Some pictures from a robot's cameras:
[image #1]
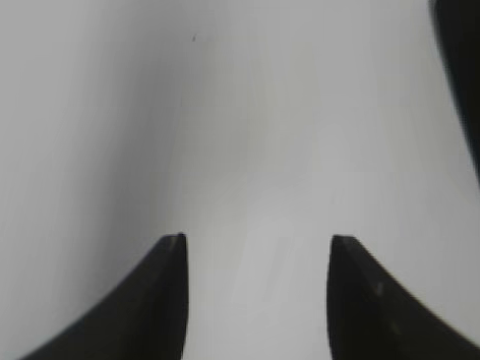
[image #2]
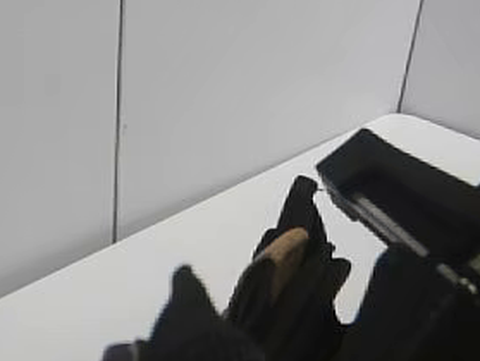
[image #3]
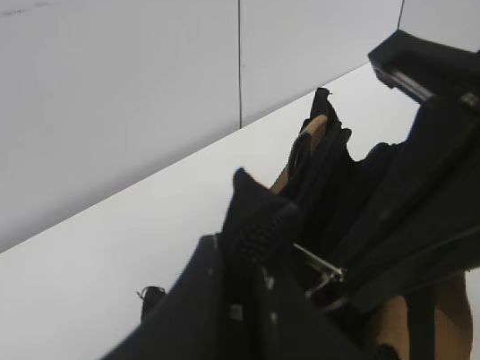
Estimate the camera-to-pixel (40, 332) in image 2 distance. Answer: About 19.1 inches
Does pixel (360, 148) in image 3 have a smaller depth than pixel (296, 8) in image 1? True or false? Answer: False
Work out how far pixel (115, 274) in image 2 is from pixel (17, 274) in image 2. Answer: About 2.5 inches
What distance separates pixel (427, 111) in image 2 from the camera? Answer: About 34.2 inches
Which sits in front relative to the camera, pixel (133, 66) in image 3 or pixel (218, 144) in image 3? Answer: Pixel (133, 66) in image 3
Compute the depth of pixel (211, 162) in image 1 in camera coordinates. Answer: About 11.4 inches
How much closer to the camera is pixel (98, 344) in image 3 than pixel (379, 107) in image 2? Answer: 19.9 inches
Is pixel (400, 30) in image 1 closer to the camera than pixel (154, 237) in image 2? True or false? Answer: True
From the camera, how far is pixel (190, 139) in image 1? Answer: About 11.3 inches
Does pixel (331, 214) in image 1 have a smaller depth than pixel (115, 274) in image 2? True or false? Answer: True
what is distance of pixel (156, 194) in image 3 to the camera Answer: About 18.6 inches
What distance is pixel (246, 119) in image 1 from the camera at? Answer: About 11.3 inches
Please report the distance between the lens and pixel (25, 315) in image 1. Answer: About 11.8 inches
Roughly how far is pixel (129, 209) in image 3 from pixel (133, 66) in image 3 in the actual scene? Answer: About 5.7 inches
